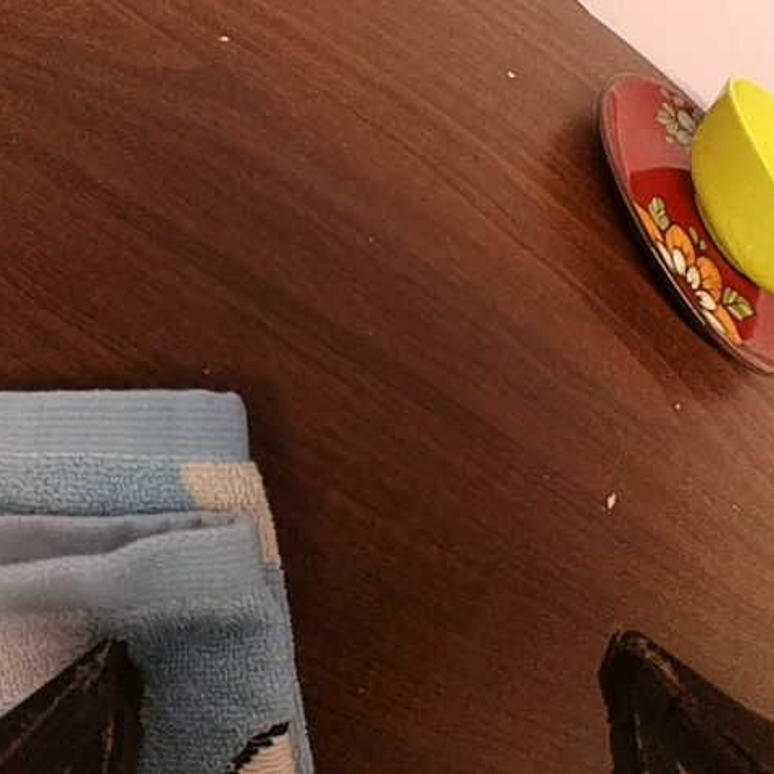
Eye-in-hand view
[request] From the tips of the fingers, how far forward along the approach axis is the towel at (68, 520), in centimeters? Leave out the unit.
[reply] 1.3
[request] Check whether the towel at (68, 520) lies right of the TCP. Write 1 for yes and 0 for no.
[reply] 0
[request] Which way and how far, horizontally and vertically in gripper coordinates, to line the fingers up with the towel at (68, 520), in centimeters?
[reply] left 6.0; up 2.4
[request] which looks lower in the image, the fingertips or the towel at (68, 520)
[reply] the fingertips
